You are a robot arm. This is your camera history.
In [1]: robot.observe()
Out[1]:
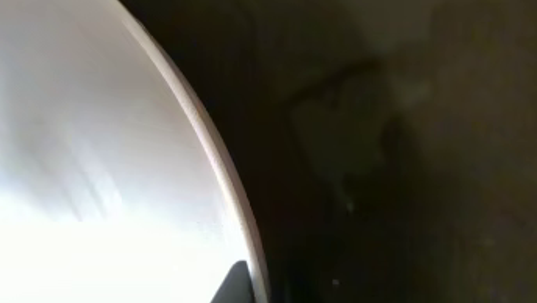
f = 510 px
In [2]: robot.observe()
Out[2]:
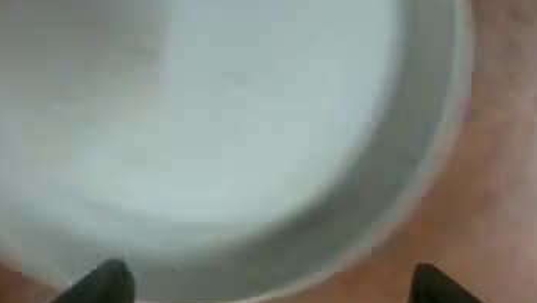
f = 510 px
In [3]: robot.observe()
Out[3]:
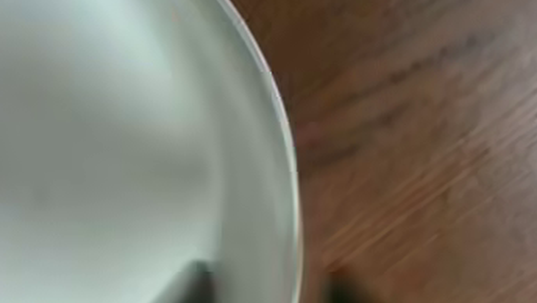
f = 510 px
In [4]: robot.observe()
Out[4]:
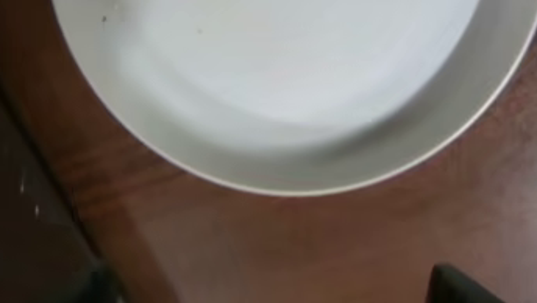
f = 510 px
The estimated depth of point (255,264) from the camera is 26.4 centimeters.
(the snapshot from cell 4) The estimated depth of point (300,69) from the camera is 22.4 centimeters.
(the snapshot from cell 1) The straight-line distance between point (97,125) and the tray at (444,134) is 7.5 centimeters.
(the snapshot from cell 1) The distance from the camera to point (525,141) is 8.7 centimeters.
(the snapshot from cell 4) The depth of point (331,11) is 21.3 centimeters.
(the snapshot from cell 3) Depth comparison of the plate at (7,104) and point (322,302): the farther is the plate at (7,104).
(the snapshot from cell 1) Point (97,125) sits 11.6 centimeters from the camera.
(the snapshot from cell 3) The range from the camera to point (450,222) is 16.6 centimeters.
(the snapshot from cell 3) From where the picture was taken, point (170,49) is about 15.1 centimeters away.
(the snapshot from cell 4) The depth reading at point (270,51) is 22.3 centimeters.
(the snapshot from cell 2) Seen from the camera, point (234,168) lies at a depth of 19.1 centimeters.
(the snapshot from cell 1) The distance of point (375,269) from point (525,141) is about 3.7 centimeters.
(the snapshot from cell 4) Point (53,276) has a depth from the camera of 28.6 centimeters.
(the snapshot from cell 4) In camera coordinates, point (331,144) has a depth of 23.2 centimeters.
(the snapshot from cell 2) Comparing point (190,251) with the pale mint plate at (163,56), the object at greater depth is point (190,251).
